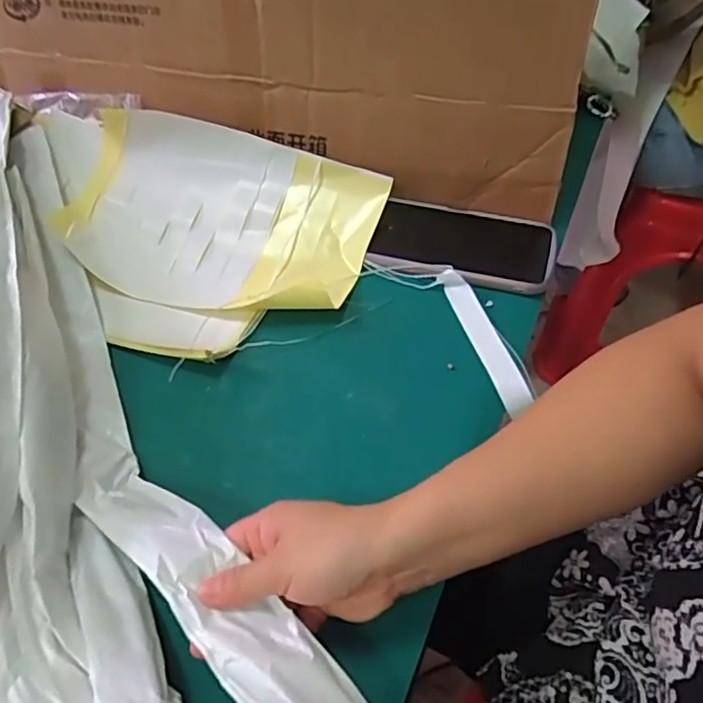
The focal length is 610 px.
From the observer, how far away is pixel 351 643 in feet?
1.172

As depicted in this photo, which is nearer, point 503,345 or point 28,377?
point 28,377

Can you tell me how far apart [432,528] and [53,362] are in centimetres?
29.4

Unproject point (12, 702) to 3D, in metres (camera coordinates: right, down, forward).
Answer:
(-0.176, 0.182, 0.316)

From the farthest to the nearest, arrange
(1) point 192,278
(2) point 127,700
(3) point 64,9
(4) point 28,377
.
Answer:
(3) point 64,9 > (1) point 192,278 > (4) point 28,377 > (2) point 127,700

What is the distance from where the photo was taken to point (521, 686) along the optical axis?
431mm

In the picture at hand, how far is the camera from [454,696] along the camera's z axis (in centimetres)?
62.2

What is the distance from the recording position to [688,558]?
24.1 centimetres

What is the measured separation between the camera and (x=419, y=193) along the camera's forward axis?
0.585 m

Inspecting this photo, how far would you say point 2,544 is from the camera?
0.349m

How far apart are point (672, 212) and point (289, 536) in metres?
0.884

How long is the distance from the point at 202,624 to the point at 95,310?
11.97 inches

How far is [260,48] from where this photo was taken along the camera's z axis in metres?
0.555

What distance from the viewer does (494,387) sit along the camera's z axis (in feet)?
1.532

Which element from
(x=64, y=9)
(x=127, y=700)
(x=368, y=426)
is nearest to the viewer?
(x=127, y=700)

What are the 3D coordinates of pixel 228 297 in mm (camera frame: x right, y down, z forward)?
(-107, -47, 531)

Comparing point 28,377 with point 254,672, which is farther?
point 28,377

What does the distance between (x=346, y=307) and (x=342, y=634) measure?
0.851 ft

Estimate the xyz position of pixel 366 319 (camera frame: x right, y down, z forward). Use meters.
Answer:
(0.012, -0.027, 0.515)

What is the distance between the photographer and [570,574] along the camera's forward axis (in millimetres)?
437

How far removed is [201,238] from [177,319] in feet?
0.272

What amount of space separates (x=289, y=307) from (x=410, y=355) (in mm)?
108

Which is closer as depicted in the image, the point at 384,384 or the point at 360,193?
the point at 384,384
